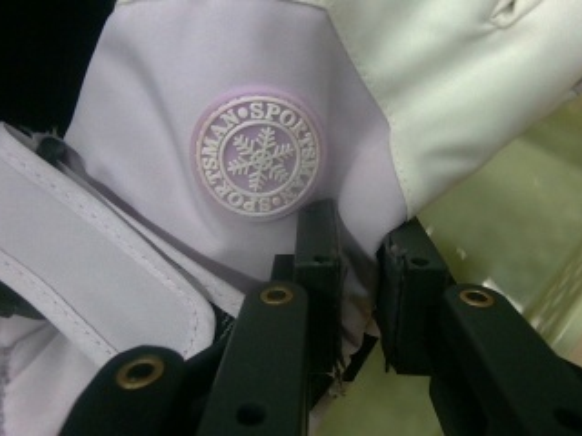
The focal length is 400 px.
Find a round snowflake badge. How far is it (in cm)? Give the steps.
Pixel: (259, 155)
Edges: (197, 138), (316, 172)
Span in the image = √((316 − 197)² + (172 − 138)²) = 124 px
True span ≈ 2.6 cm
Depth = focal length × true span / span in the image = 400 × 2.6 / 124 = 8.4 cm
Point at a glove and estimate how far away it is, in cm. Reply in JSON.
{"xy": [202, 73], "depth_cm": 8.1}
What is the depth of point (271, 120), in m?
0.082
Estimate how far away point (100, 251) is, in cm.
8.9
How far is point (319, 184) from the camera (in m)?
0.090
